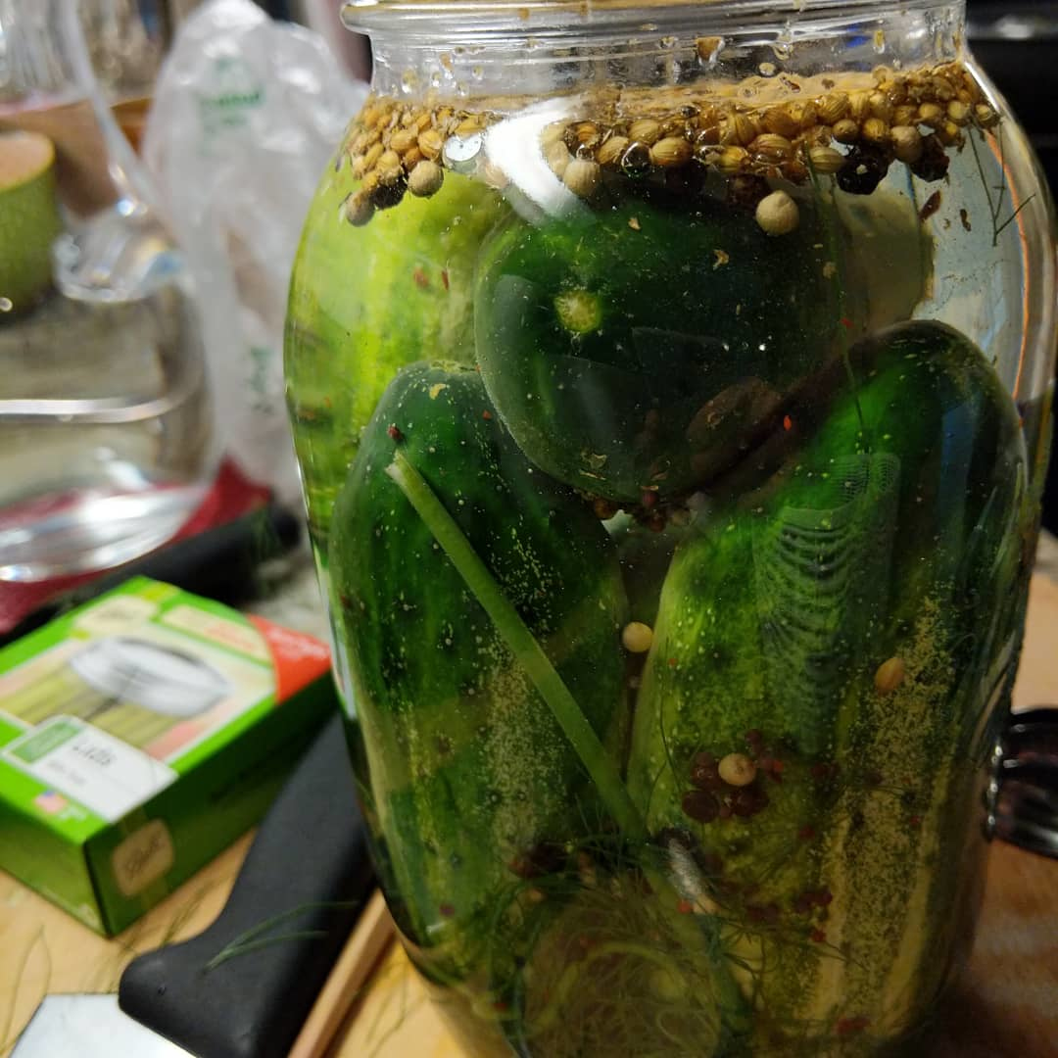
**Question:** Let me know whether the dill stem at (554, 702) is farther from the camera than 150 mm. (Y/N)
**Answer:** Y

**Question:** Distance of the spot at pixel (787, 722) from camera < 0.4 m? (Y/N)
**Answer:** Y

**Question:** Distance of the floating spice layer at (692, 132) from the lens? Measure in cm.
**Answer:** The depth is 20.7 cm.

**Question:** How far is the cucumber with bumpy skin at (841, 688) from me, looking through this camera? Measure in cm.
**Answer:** The depth is 22.0 cm.

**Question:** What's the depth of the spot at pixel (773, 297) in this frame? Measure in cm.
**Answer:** About 20.3 cm from the camera.

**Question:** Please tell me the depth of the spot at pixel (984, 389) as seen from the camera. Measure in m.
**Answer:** 0.218 m.

